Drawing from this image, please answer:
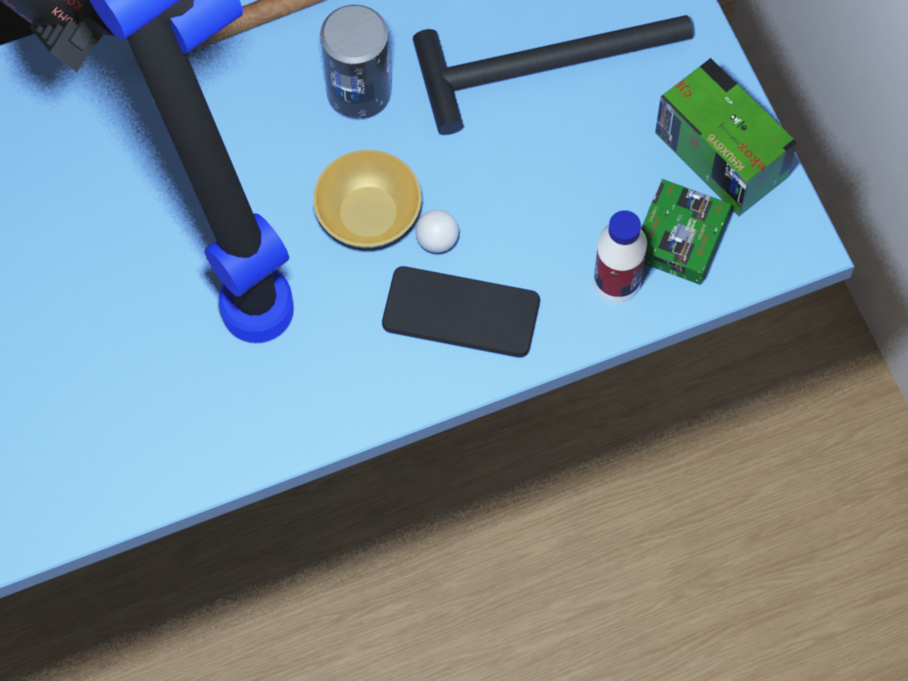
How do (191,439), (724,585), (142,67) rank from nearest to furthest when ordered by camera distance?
(142,67)
(191,439)
(724,585)

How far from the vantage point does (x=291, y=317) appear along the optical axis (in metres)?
2.342

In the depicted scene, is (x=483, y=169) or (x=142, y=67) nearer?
(x=142, y=67)

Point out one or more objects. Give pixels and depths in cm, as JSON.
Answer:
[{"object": "box", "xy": [683, 230], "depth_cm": 235.5}, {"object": "bottle", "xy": [620, 258], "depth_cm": 226.7}]

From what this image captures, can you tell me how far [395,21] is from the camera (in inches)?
97.69

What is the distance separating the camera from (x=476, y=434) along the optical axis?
9.688 ft

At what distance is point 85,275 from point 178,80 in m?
0.399

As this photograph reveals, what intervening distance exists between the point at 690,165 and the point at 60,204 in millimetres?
631

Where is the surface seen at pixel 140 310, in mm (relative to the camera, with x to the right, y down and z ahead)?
(-307, -29, 2354)

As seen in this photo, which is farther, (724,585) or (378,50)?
(724,585)

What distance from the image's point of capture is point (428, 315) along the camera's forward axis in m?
2.342

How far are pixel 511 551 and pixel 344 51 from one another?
798 mm

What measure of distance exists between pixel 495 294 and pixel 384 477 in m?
0.631

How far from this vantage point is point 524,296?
234.9cm

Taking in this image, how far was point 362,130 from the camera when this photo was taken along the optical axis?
95.73 inches

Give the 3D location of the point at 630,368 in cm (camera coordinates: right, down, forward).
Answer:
(22.0, 3.4, 298.7)

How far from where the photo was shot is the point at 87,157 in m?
2.421

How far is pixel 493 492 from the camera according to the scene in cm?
292.3
